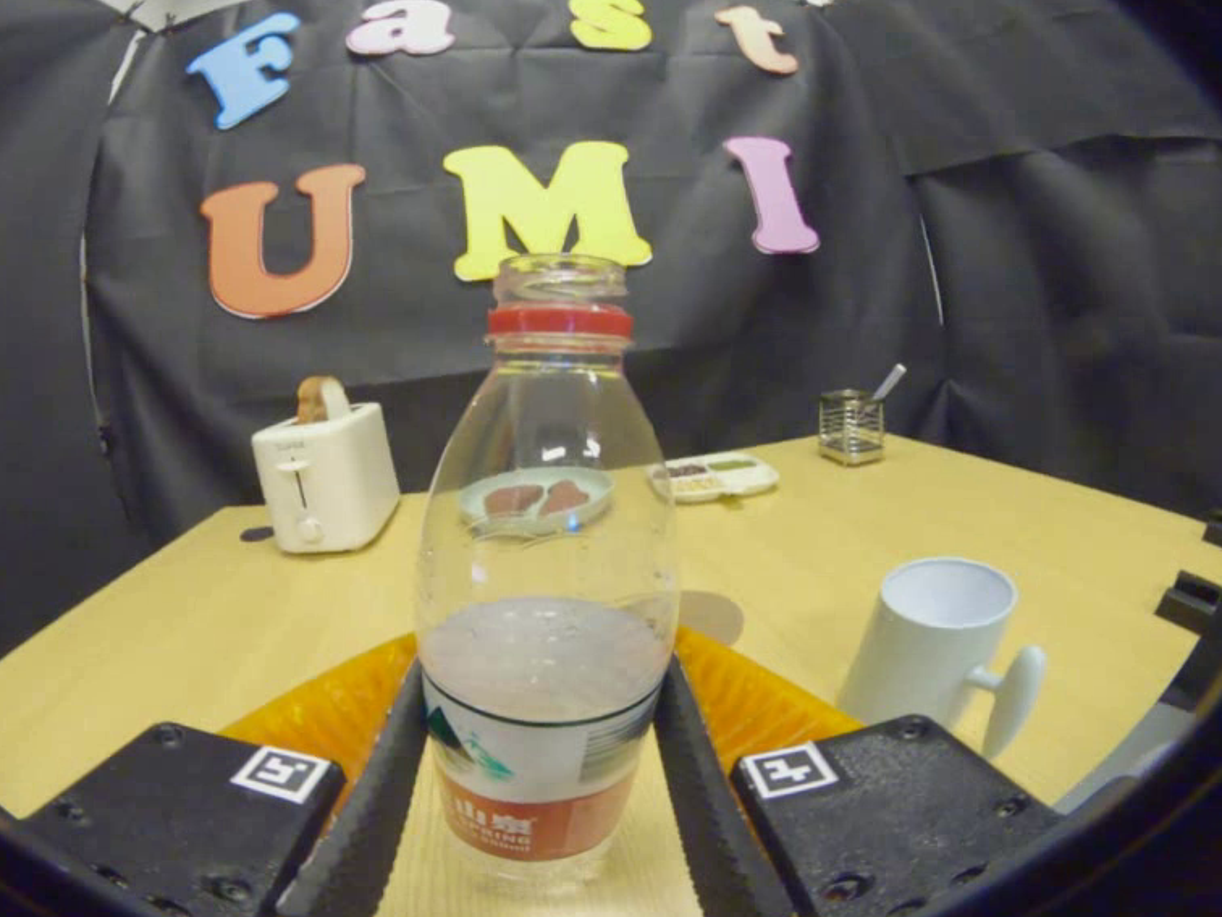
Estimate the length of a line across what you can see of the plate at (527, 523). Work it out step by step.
Actual size ≈ 2.9 cm
Edge pixels: (459, 502), (610, 502)
Size in pixels = 610 − 459 = 151 px
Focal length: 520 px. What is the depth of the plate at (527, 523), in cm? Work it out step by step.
Distance from the camera = focal length × actual size ÷ size in pixels = 520 × 2.9 ÷ 151 = 10.0 cm
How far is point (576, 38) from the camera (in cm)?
81.8
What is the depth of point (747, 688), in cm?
9.7
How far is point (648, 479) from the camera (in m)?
0.103
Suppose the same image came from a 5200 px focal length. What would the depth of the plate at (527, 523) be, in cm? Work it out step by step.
Distance from the camera = focal length × actual size ÷ size in pixels = 5200 × 2.9 ÷ 151 = 99.9 cm
